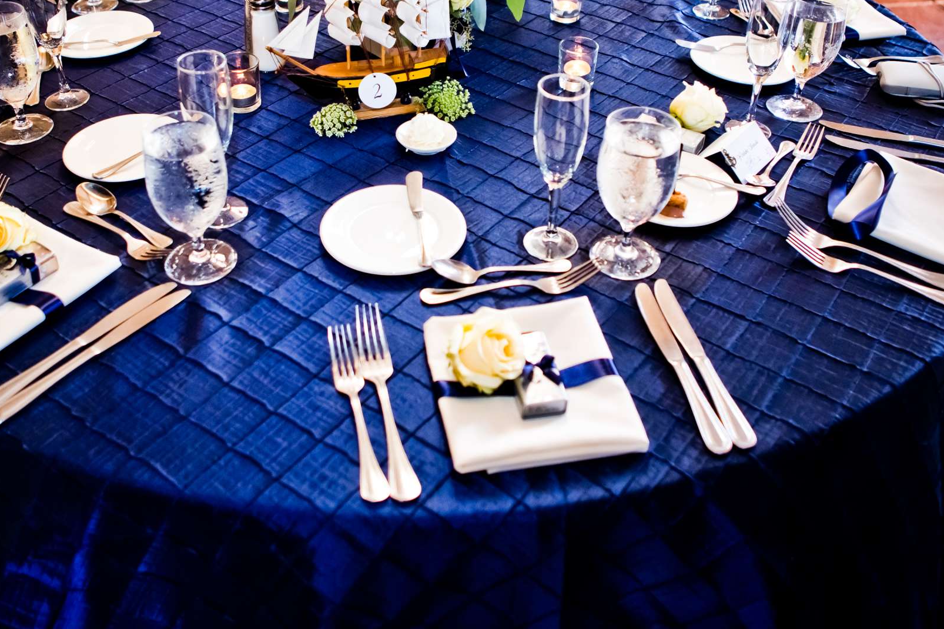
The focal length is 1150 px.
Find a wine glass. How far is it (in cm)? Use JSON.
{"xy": [558, 154], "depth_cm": 114.9}
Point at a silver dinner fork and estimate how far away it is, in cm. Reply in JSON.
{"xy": [378, 375], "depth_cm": 104.4}
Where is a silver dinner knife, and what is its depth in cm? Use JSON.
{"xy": [85, 355], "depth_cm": 106.5}
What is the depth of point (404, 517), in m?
0.94
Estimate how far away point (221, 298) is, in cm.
114.1
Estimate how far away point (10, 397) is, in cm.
102.6
